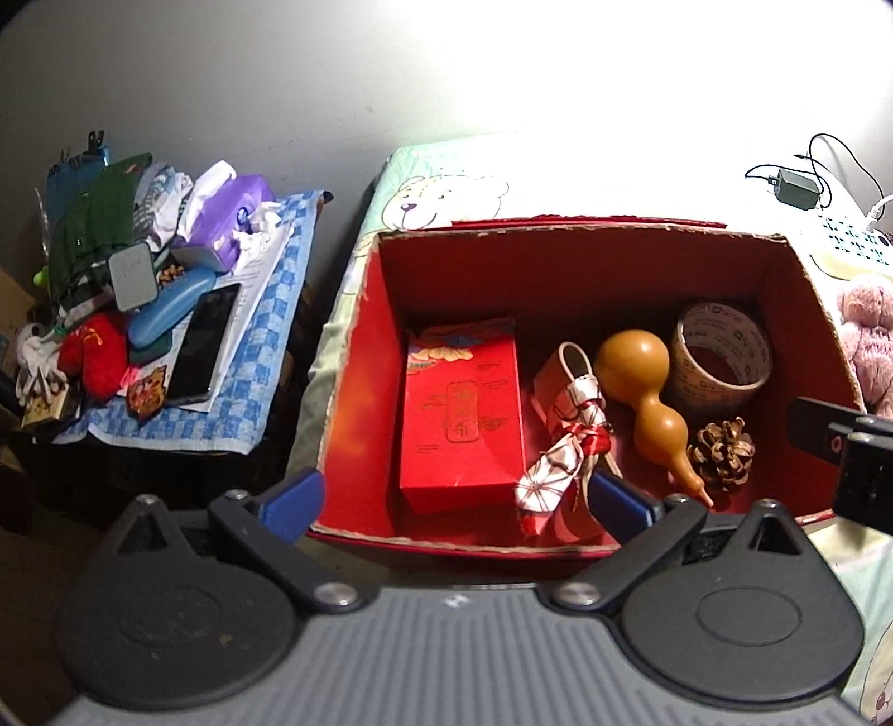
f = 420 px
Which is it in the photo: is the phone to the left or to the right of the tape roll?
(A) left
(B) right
A
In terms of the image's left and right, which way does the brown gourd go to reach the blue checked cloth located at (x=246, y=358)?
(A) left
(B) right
A
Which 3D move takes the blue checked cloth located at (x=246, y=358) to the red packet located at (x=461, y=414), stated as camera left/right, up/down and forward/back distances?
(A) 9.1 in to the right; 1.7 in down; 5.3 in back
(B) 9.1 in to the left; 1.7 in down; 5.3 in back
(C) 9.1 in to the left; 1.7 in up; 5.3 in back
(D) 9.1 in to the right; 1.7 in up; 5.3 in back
A
